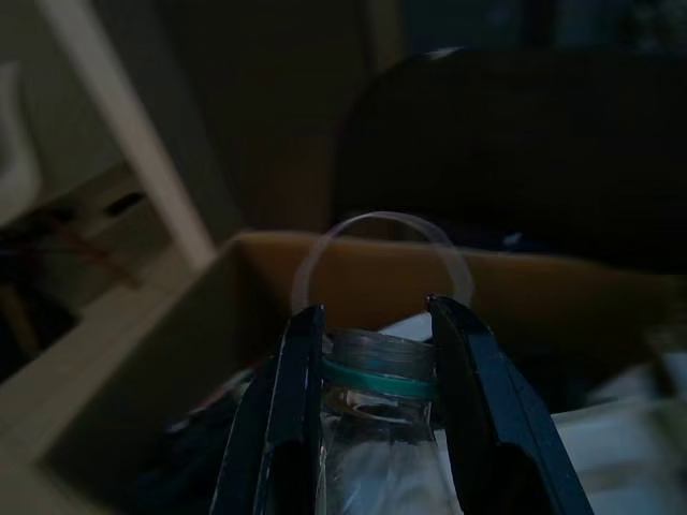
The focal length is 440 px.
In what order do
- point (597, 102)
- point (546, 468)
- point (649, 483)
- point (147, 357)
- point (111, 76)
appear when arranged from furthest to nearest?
point (111, 76) → point (147, 357) → point (597, 102) → point (649, 483) → point (546, 468)

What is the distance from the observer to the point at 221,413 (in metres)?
0.432

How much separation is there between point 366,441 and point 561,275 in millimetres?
334

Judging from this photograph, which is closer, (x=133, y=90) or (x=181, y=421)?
(x=181, y=421)

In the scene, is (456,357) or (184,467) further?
(184,467)

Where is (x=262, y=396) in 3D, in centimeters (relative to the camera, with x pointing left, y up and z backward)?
(1.4, -2.5, -7.8)

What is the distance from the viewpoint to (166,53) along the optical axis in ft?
2.895

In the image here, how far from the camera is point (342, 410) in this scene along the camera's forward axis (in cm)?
9.2

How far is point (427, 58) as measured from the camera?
45.2 centimetres

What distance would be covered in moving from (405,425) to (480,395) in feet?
0.086

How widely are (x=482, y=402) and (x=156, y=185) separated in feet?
3.512

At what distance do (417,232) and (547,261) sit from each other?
0.128m

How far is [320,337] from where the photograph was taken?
0.328 ft

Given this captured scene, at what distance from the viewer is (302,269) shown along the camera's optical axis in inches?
20.04

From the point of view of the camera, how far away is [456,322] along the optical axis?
0.098 meters

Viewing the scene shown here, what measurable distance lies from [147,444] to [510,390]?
44.2 cm

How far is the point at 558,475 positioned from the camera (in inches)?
2.46

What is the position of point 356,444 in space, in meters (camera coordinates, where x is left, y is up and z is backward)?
(-0.003, -0.045, -0.102)

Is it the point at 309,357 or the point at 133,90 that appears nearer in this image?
the point at 309,357

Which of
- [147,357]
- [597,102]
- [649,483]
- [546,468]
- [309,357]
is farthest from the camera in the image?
[147,357]

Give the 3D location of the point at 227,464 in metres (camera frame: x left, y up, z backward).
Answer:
(0.018, -0.033, -0.068)

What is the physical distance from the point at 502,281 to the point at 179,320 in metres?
0.325

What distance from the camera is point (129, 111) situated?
2.956 feet
